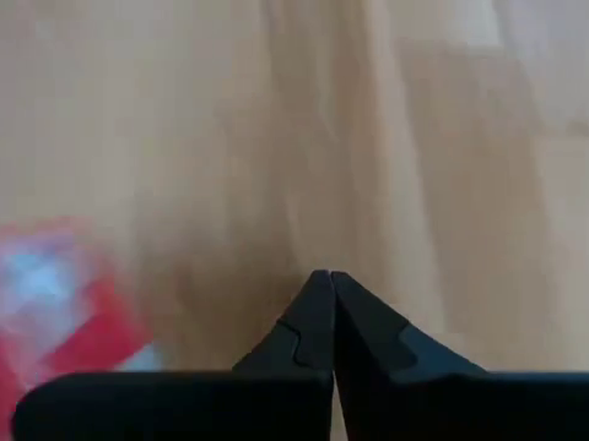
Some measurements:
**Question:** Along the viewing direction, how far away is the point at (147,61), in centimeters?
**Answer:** The depth is 11.1 centimeters.

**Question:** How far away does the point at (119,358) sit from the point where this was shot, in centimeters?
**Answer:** Roughly 9.7 centimeters.

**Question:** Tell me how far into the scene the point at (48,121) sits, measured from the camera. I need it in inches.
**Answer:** Around 4.0 inches.

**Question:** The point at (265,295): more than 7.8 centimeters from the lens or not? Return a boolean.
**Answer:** True

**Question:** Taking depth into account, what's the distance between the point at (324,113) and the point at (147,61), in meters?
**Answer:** Roughly 0.053 meters in a straight line.

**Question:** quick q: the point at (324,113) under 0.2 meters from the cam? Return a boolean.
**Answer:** True

